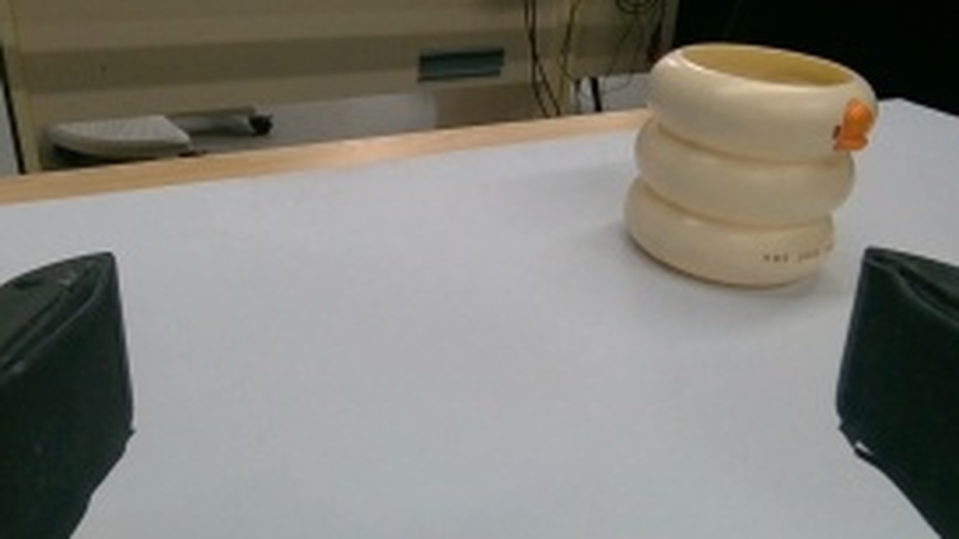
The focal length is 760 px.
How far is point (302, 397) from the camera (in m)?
0.281
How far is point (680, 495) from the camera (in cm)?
24.4
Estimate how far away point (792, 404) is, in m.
0.290
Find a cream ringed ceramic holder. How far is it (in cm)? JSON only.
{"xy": [761, 120], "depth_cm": 32.6}
